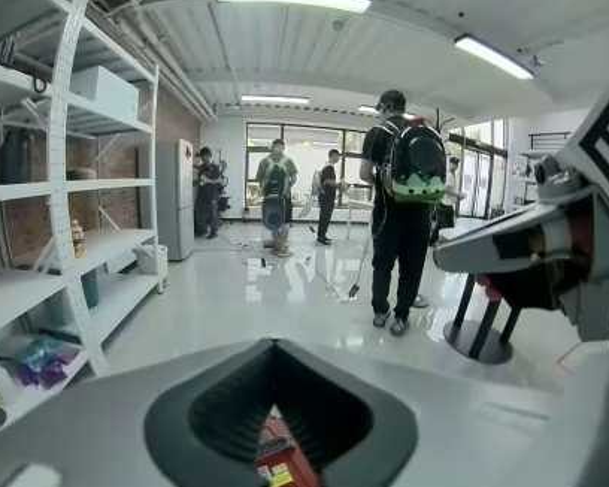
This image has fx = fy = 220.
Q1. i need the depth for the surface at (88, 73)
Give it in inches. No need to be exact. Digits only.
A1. 29

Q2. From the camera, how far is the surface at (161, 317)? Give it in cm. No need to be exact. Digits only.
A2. 145

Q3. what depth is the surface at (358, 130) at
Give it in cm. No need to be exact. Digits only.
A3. 510

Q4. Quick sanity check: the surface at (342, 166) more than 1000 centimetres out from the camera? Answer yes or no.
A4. No

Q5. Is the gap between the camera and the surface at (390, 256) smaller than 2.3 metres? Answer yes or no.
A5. Yes

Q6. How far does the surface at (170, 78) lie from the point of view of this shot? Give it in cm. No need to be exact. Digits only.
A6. 230

